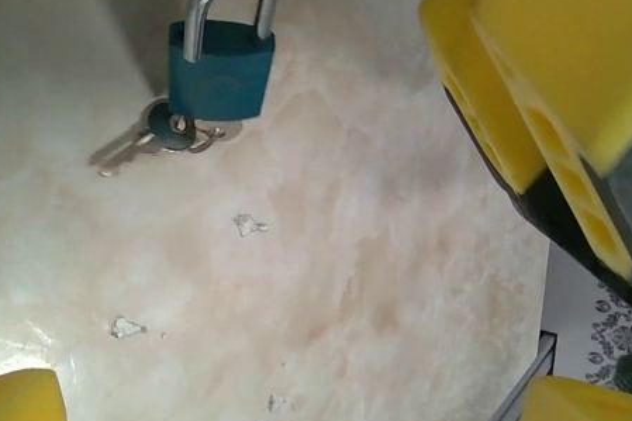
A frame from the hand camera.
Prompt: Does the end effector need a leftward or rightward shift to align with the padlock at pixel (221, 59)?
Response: left

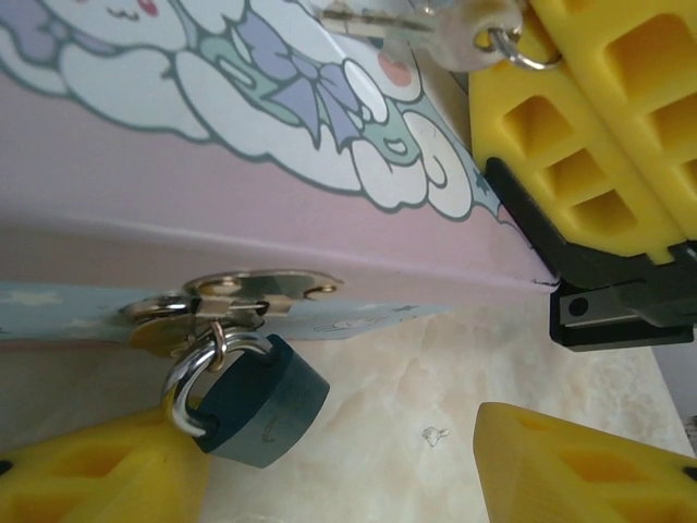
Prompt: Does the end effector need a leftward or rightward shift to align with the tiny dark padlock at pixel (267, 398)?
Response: left

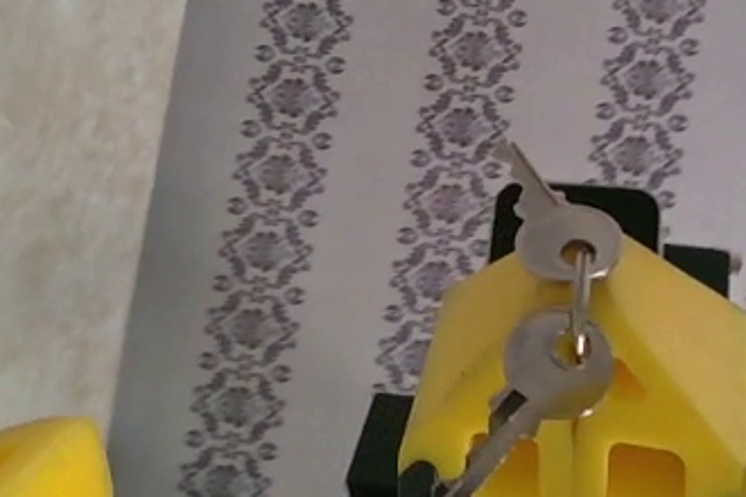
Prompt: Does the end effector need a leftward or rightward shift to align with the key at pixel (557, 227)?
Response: right

